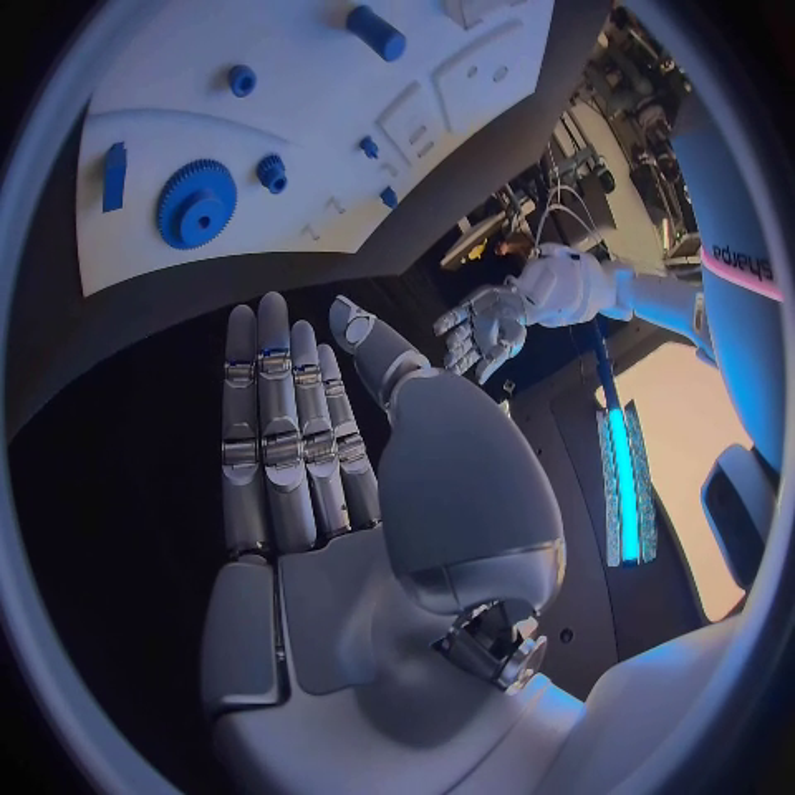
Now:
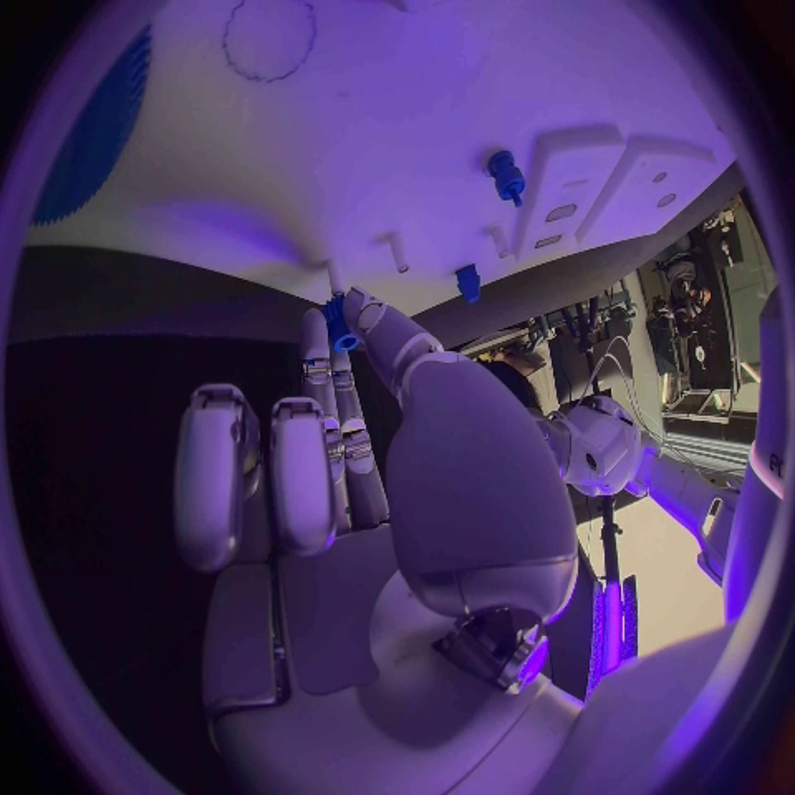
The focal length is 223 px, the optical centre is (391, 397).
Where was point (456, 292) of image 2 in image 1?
[387, 209]
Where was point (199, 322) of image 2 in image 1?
[245, 289]
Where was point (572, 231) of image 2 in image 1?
[441, 136]
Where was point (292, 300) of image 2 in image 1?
[293, 255]
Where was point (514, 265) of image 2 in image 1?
[421, 173]
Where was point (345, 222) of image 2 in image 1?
[309, 206]
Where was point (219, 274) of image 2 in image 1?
[257, 255]
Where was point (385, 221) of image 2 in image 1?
[326, 196]
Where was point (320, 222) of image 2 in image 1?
[298, 211]
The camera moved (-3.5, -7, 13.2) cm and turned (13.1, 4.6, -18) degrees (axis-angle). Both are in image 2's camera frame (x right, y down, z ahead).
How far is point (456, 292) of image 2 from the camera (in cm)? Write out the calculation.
Match in image 1: (387, 209)
Lens distortion: too large to triangulate
Estimated depth ≈ 23.1 cm
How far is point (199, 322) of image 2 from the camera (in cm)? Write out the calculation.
Match in image 1: (245, 289)
Lens distortion: too large to triangulate
Estimated depth ≈ 12.6 cm
